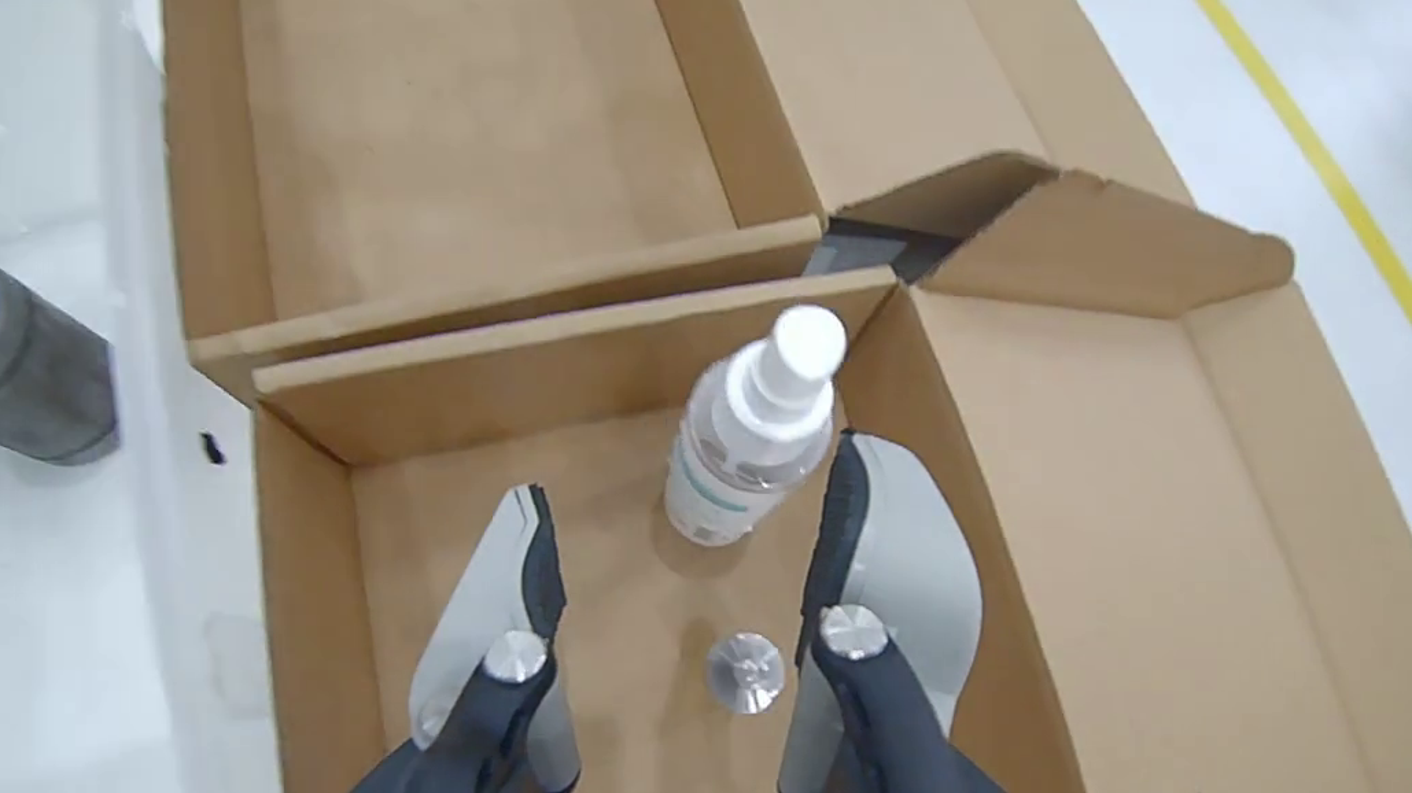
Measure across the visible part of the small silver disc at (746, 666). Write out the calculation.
Actual size: about 3.1 cm
Edge pixels: (746, 633), (746, 715)
Size in the image = 715 - 633 = 82 px
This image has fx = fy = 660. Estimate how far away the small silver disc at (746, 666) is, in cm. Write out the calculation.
Depth = focal length * actual size / size in the image = 660 * 3.1 / 82 = 25.0 cm
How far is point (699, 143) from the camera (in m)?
0.312
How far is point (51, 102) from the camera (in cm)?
22.6
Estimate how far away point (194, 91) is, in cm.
24.0
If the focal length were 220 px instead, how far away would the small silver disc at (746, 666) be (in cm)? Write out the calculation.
Depth = focal length * actual size / size in the image = 220 * 3.1 / 82 = 8.3 cm
